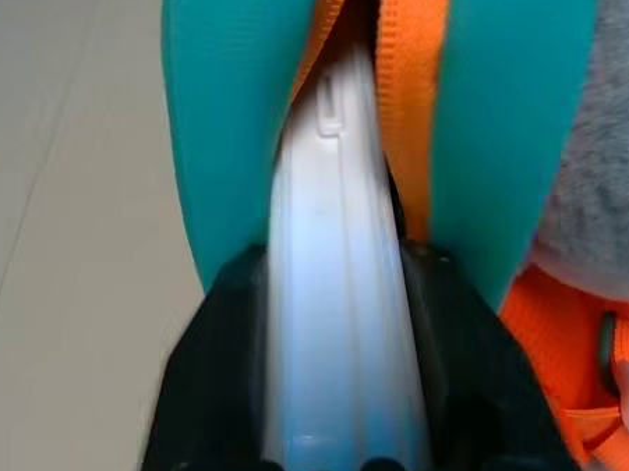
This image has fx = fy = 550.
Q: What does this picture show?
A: A glossy white and light blue object is between dark gripper fingers at the opening of a teal bag with orange trim.
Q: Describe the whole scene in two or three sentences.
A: A smooth white and pale blue object sits between two black gripper fingers, with its far end in the opening of a teal and orange bag. Orange straps and some grey fabric are on the right. A plain light beige surface fills the left side.
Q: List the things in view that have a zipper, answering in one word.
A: Bag
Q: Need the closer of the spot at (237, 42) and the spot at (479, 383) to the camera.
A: spot at (479, 383)
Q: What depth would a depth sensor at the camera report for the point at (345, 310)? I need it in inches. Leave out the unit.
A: 3.7
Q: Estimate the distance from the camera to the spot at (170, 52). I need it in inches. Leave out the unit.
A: 4.1
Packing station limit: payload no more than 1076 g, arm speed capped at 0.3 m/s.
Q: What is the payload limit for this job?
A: The payload limit is 1076 g.
